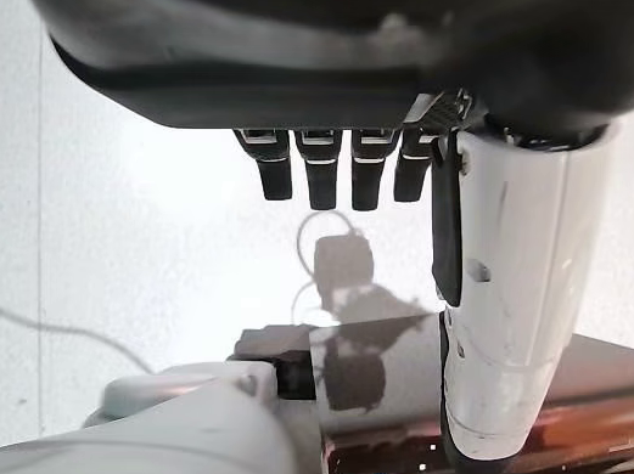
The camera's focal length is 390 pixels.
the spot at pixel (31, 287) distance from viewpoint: 58.1 centimetres
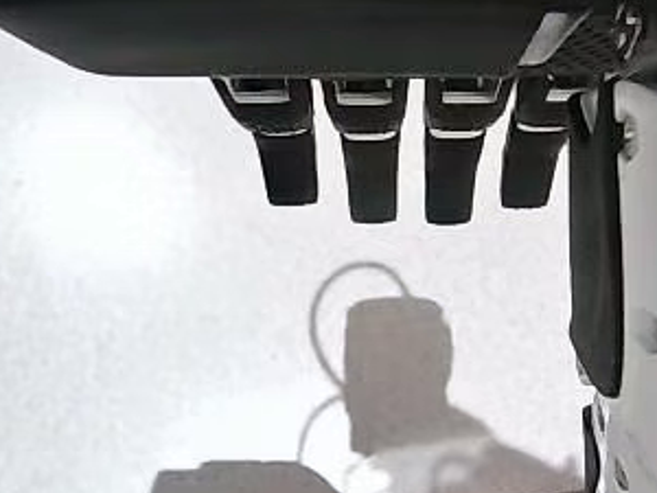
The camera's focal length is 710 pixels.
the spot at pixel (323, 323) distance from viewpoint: 58.1 centimetres
